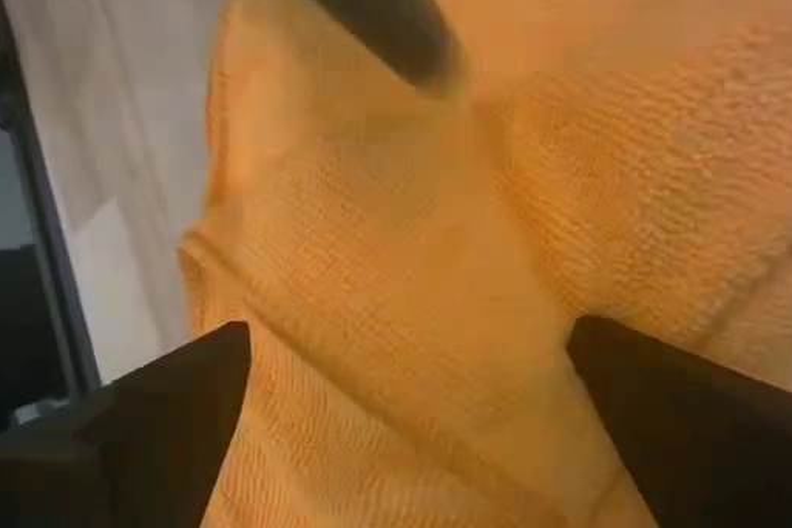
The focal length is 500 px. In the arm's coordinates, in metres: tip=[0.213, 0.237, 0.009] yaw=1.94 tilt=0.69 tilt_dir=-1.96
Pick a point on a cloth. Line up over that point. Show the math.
Cloth: pixel (382, 405)
Spot straight below the gripper: (425, 337)
Gap right in the picture ≈ -0.010 m
Gap up in the picture ≈ -0.015 m
Picture right, in the arm's axes = (cos(yaw), sin(yaw)) = (cos(1.94), sin(1.94)) = (-0.361, 0.933)
Picture up, in the arm's axes = (-sin(yaw), cos(yaw)) = (-0.933, -0.361)
Move = gap right × picture right + gap up × picture up = -0.010 × (-0.361, 0.933) + (-0.015) × (-0.933, -0.361) = (0.018, -0.004) m
New position = tip + move = (0.213, 0.237) + (0.018, -0.004) = (0.231, 0.233) m
Distance to move = √(0.018² + (-0.004)²) = 0.018 m
Already lined up (within 0.02 m)? 0.018 < 0.02, so yes
